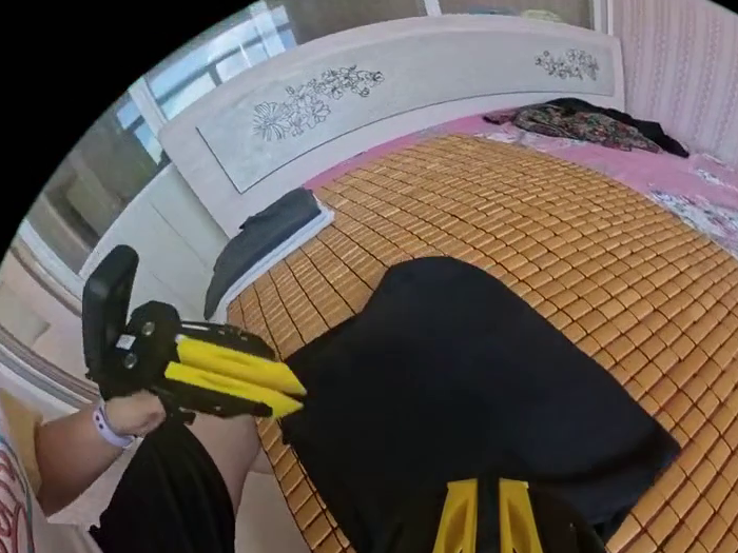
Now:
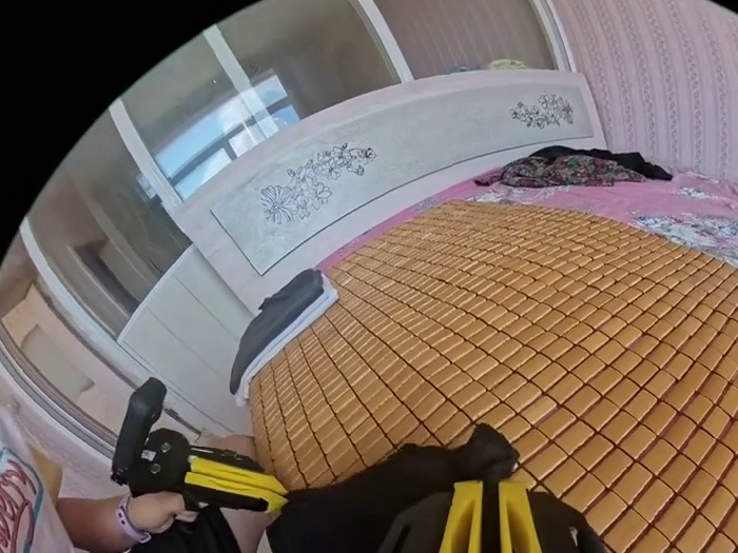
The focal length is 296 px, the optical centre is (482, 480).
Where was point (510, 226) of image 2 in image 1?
[526, 172]
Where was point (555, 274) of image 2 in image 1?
[574, 232]
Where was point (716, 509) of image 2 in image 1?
[701, 478]
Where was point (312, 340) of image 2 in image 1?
[305, 264]
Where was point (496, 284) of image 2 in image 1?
[515, 231]
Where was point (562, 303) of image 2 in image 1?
[582, 264]
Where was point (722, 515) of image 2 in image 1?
[706, 484]
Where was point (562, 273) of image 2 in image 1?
[581, 232]
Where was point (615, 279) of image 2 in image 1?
[631, 250]
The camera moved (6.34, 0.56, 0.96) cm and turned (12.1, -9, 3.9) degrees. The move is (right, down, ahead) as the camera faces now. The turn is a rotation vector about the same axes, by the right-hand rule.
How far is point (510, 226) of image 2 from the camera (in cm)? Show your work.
Same point in image 1: (526, 172)
Lens distortion: too large to triangulate
Estimated depth: about 49.6 cm
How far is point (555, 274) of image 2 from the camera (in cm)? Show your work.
Same point in image 1: (574, 232)
Lens distortion: too large to triangulate
Estimated depth: about 36.9 cm
